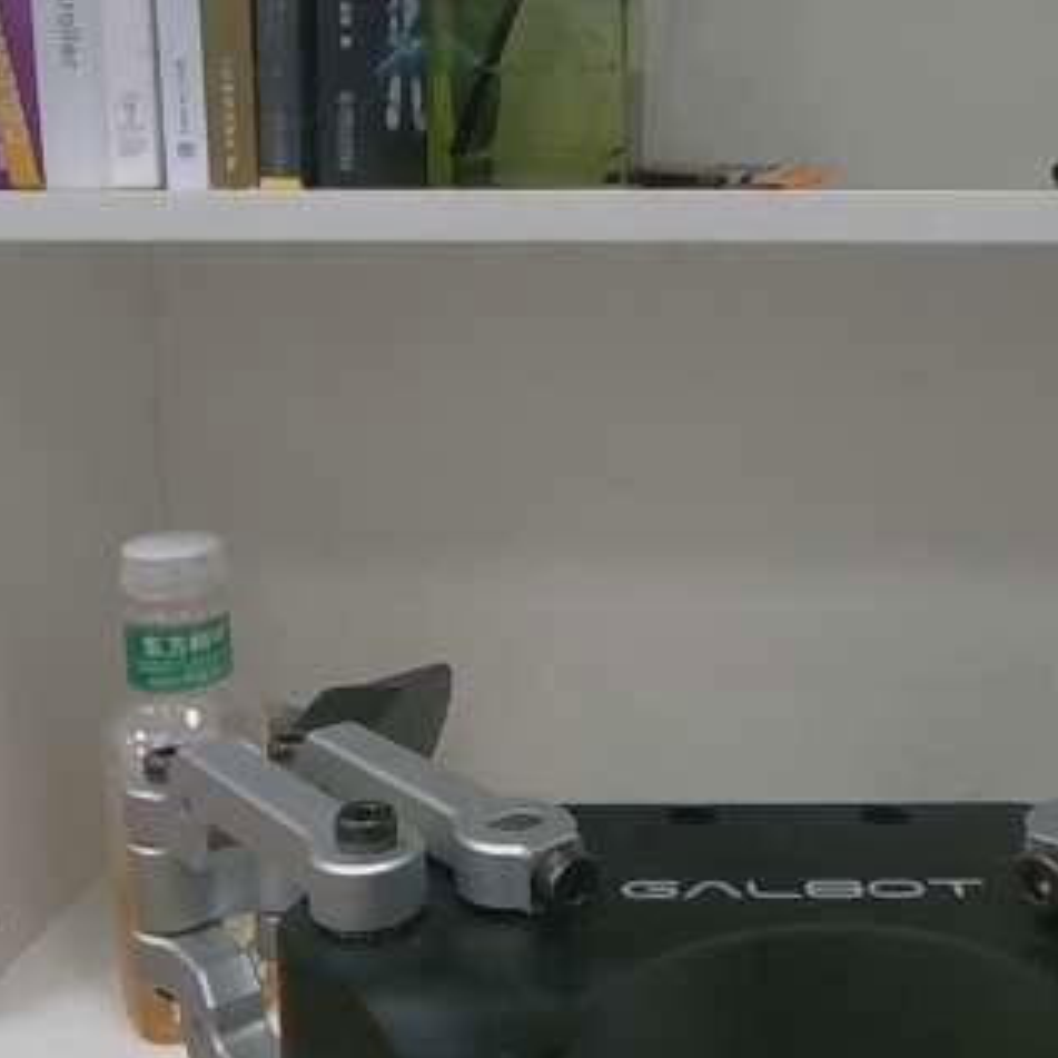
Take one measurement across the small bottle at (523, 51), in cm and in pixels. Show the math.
Actual span ≈ 9.3 cm
Opposite edges: (428, 51), (639, 51)
Span in the image = 639 − 428 = 211 px
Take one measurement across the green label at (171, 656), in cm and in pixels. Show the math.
Actual span ≈ 3.8 cm
Opposite edges: (129, 661), (228, 650)
Span in the image = √((228 − 129)² + (661 − 650)²) = 100 px
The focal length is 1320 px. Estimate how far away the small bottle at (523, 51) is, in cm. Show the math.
Depth = focal length × actual span ÷ span in the image = 1320 × 9.3 ÷ 211 = 58.2 cm
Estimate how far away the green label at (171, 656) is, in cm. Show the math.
Depth = focal length × actual span ÷ span in the image = 1320 × 3.8 ÷ 100 = 50.2 cm
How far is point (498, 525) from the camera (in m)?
0.74
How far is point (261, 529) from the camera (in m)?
0.75
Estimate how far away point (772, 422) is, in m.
0.72
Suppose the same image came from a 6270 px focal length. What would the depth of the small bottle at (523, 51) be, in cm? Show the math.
Depth = focal length × actual span ÷ span in the image = 6270 × 9.3 ÷ 211 = 276.4 cm
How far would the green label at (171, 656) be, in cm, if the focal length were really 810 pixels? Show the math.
Depth = focal length × actual span ÷ span in the image = 810 × 3.8 ÷ 100 = 30.8 cm
